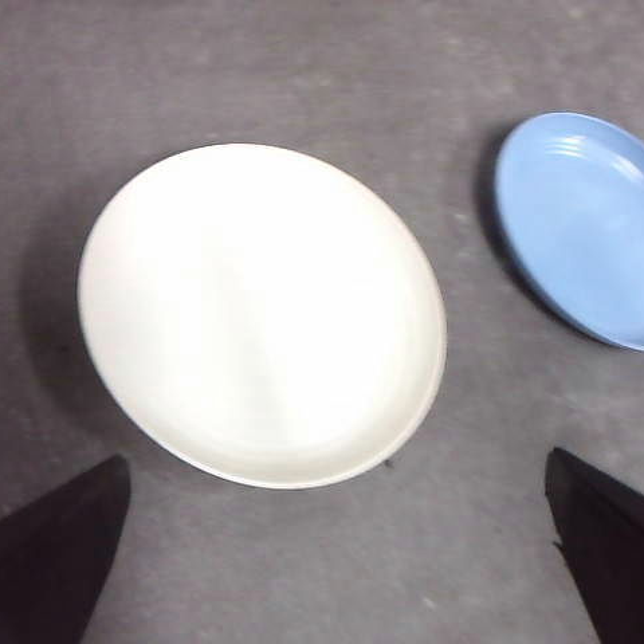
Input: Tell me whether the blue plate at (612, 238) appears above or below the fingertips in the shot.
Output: In the shot, the blue plate at (612, 238) is above the fingertips.
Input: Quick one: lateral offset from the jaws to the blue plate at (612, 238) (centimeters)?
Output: To line the gripper up with the blue plate at (612, 238), it needs to move 21.3 cm right.
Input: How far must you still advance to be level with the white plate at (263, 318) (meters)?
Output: Measured along the approach axis, the fingertips are short of the white plate at (263, 318) by 0.228 m.
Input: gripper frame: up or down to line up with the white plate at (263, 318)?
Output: For pointing at the white plate at (263, 318), the required vertical shift in the gripper's frame is down.
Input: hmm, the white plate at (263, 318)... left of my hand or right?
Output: Horizontally, the white plate at (263, 318) is offset from the gripper to the left.
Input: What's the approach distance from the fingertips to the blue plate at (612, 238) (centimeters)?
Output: The remaining forward travel before the fingers are even with the blue plate at (612, 238) is 36.9 cm.
